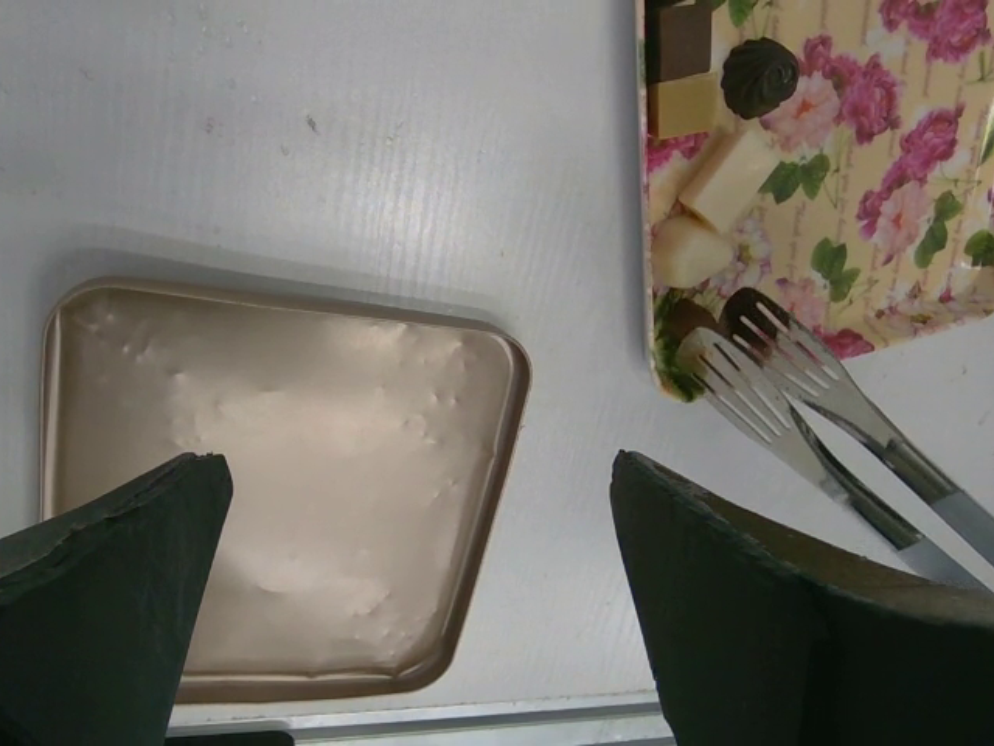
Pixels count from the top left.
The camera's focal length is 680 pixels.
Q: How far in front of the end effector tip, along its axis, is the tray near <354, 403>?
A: 3in.
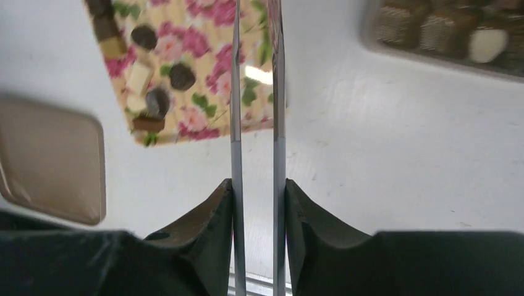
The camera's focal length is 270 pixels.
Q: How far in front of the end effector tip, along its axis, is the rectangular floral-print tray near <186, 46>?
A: 8in.
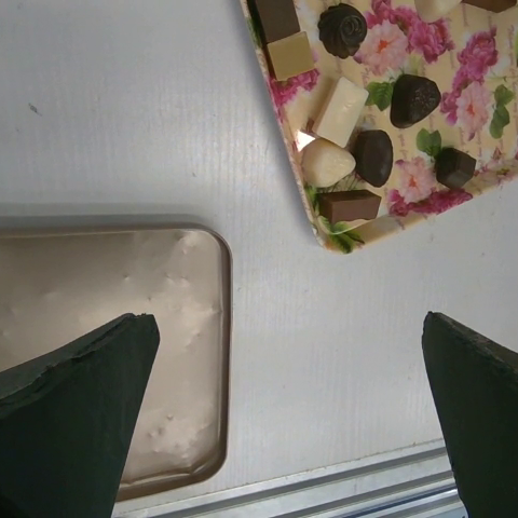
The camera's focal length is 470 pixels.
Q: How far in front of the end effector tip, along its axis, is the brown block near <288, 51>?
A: 7in.
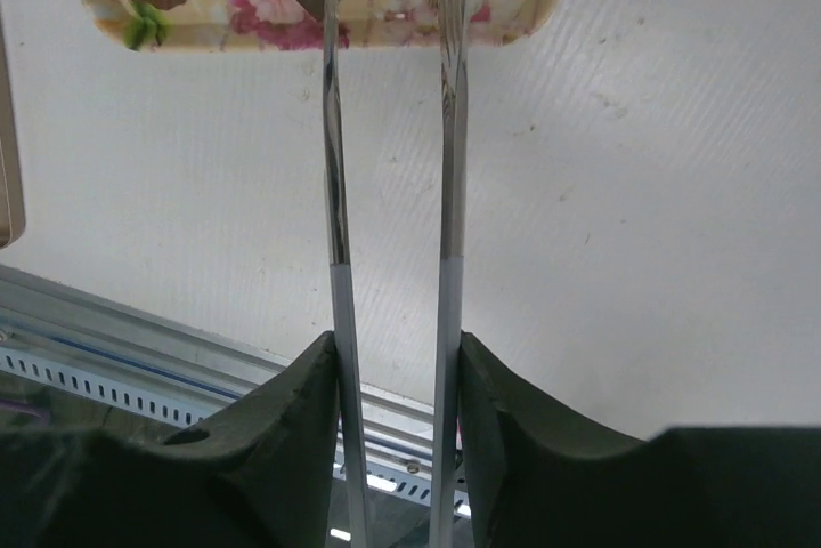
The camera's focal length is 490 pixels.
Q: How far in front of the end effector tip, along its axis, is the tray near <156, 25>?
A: 6in.
